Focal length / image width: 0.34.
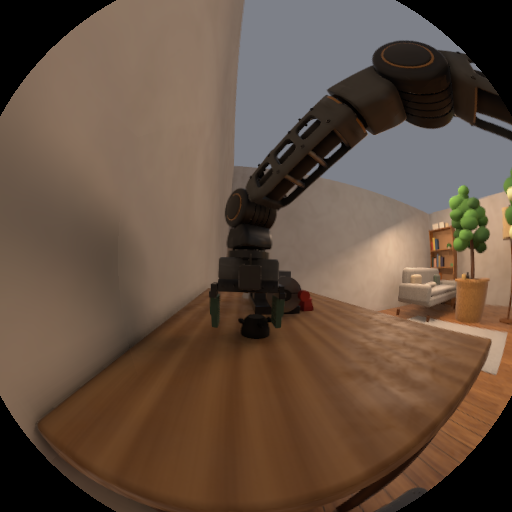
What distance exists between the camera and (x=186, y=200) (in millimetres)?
477

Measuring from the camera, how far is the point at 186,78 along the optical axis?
242 mm

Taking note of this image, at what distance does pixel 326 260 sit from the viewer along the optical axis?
10.872 feet

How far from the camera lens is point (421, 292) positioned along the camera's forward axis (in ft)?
7.268

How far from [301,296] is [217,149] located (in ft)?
3.187

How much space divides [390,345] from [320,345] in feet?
0.420

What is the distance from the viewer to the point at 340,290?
3314mm

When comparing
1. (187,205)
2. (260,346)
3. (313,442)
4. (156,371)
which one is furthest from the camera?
(187,205)

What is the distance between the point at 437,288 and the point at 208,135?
452.2cm

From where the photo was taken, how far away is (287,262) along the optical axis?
126.52 inches

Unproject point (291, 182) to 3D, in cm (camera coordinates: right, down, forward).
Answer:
(5.0, -10.4, 23.1)

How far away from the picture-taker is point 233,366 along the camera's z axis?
191mm

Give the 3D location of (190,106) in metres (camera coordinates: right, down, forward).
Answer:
(-0.178, -0.407, 0.332)

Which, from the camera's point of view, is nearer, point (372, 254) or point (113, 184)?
point (113, 184)

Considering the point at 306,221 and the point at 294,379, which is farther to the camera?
the point at 306,221

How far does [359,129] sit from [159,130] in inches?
12.53

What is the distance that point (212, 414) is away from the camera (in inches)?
4.01

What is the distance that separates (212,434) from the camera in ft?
0.258

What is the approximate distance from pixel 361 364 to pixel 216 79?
104.3 cm

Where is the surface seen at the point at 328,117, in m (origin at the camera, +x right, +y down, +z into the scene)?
(0.084, -0.161, 0.147)

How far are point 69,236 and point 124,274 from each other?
0.368ft

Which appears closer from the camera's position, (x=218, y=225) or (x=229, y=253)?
(x=229, y=253)

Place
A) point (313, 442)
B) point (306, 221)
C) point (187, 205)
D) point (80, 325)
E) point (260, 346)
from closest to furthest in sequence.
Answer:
point (313, 442) → point (80, 325) → point (260, 346) → point (187, 205) → point (306, 221)
